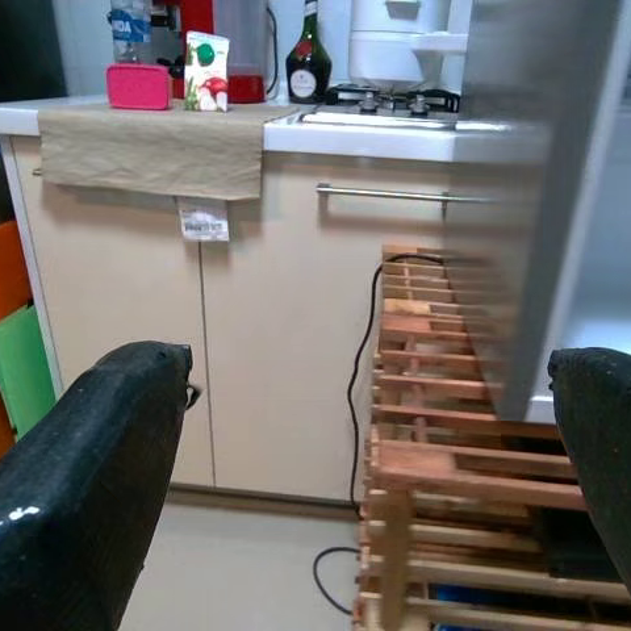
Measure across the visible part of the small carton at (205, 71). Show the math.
Physical size ≈ 6.5 cm
Endpoints: (186, 71), (226, 72)
Apparent size = √((226 − 186)² + (72 − 71)²) = 40 px
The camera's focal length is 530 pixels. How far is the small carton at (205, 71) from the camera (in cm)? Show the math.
Distance from the camera = focal length × physical size / apparent size = 530 × 6.5 / 40 = 86.1 cm
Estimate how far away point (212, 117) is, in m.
0.784
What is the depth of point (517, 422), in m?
0.407
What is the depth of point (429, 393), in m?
0.456
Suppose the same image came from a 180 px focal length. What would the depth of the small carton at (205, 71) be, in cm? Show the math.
Distance from the camera = focal length × physical size / apparent size = 180 × 6.5 / 40 = 29.2 cm
